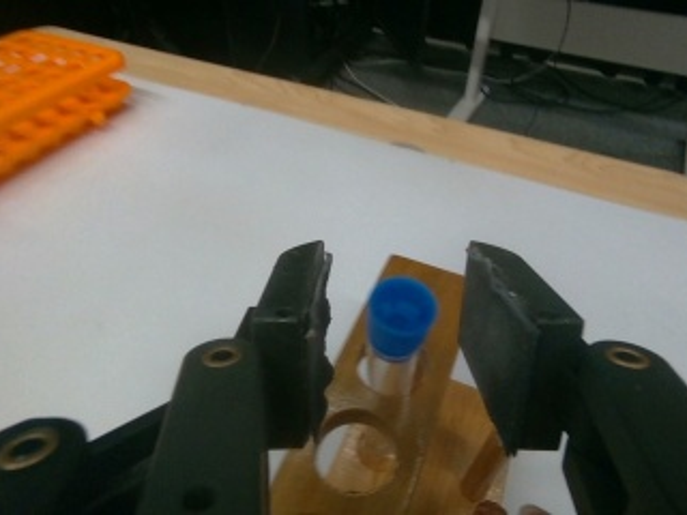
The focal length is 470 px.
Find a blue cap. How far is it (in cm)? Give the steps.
Position in the image: (402, 301)
Edge pixels: (402, 277), (402, 359)
Apparent size = 359 - 277 = 82 px
Physical size: about 2.0 cm
Depth = focal length * physical size / apparent size = 470 * 2.0 / 82 = 11.5 cm
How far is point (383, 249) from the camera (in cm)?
29.9
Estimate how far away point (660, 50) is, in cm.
134.6
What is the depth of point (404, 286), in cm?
11.0
